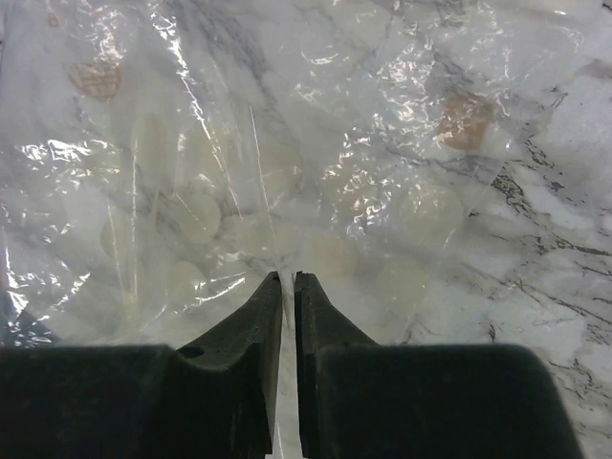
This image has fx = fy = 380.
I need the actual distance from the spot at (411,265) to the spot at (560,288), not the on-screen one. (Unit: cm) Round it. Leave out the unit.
7
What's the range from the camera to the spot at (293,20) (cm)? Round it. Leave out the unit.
17
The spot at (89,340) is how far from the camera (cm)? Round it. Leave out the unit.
32
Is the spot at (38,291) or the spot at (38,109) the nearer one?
spot at (38,109)
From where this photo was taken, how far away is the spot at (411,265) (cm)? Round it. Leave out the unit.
19
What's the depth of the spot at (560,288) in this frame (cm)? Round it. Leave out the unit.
17
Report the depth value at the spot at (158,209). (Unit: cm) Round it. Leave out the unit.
24
